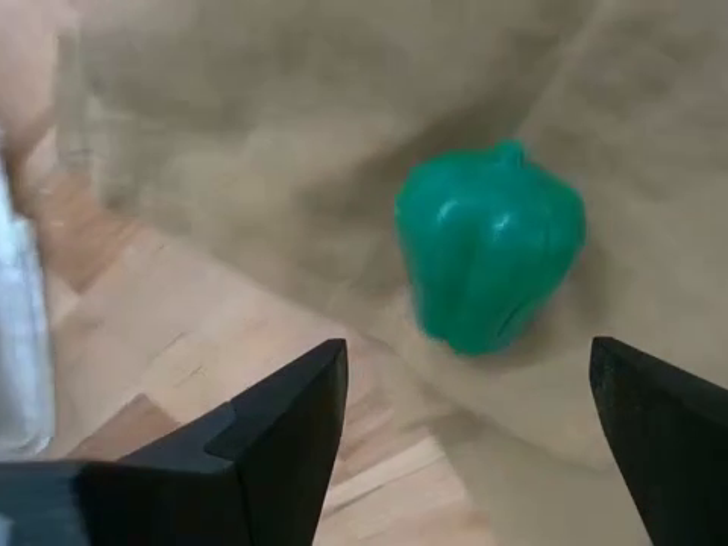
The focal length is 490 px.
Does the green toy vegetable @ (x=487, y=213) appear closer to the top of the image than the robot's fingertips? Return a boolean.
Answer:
True
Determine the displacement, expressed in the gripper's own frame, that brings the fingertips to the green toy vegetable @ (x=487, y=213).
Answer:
Right 0.1 inches; up 1.1 inches; forward 0.6 inches
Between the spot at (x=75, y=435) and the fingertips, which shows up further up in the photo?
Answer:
The fingertips
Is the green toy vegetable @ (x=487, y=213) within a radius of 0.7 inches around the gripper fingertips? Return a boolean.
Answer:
False
